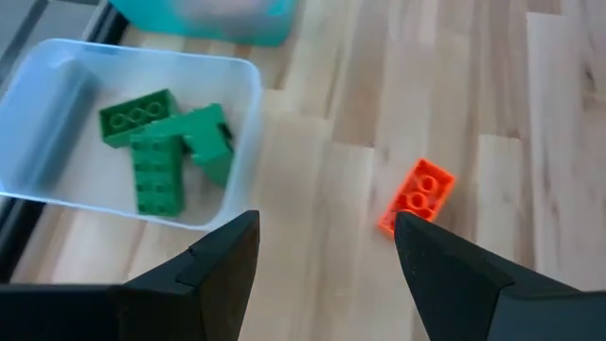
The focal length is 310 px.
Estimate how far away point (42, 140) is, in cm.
25.4
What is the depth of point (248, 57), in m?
0.30
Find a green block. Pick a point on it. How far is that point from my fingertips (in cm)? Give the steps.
Where the fingertips would meet: pixel (333, 227), depth ≈ 11.0 cm
Green block: pixel (125, 117), depth ≈ 26.3 cm
Forward = object depth - fingertip depth = 26.3 - 11.0 = 15.3 cm
Right of the fingertips ≈ -16.5 cm
Down from the fingertips ≈ -6.7 cm
Straight-line distance = sqrt(forward^2 + right^2 + down^2) = sqrt(15.3^2 + (-16.5)^2 + (-6.7)^2) = 23.5 cm
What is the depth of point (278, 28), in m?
0.28
